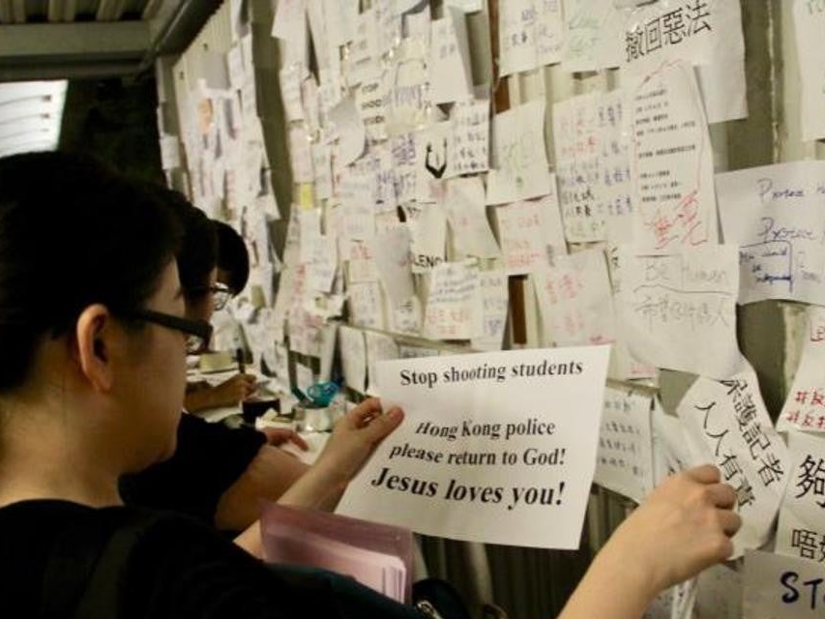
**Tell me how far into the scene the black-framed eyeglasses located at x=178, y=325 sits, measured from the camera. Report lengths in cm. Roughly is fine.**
Around 158cm.

